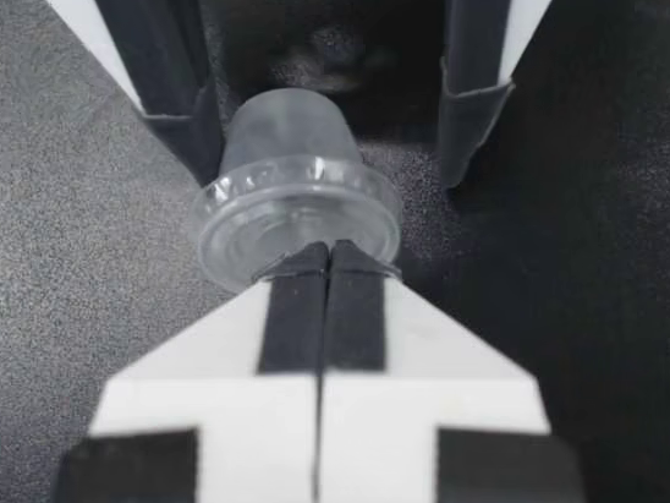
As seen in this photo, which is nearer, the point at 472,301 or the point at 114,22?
the point at 114,22

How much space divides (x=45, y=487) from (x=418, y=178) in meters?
0.124

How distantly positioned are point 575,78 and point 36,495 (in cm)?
17.0

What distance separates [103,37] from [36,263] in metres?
0.097

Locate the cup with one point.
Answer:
(294, 200)

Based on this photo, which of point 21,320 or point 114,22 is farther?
point 21,320

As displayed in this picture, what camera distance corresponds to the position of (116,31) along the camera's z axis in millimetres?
133

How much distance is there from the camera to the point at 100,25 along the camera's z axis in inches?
5.19

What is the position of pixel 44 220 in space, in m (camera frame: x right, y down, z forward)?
(-0.080, -0.008, 0.214)

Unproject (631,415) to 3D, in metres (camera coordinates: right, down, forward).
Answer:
(0.064, 0.036, 0.169)

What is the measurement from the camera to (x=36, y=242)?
0.213 meters

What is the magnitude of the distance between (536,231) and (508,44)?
0.200 feet

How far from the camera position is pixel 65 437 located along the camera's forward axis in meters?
0.199

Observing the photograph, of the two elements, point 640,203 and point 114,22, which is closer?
point 114,22

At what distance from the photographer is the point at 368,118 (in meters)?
0.198

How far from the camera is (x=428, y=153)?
0.632 feet

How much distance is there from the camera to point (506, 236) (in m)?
0.184

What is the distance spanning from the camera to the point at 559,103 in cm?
18.7
